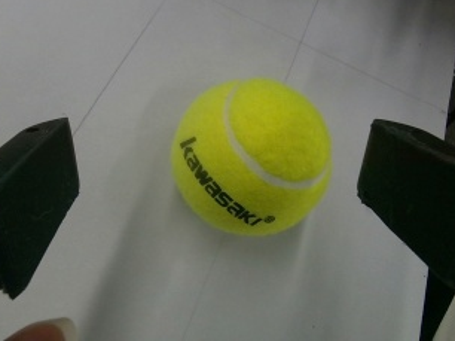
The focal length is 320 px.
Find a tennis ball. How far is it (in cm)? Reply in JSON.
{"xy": [252, 146], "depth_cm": 11.2}
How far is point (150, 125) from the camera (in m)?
0.178
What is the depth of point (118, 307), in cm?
14.4
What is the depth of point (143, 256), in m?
0.154
